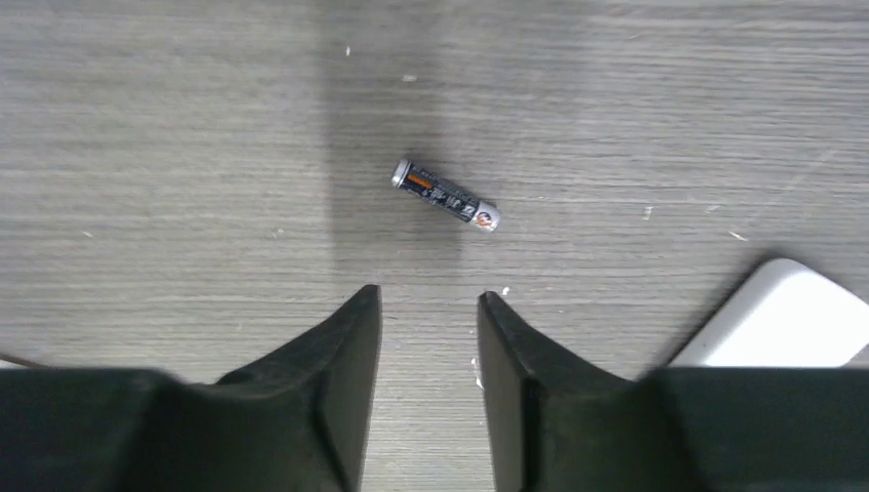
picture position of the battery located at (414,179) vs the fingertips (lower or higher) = higher
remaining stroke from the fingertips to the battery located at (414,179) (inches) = 1.5
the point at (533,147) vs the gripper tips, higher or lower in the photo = higher
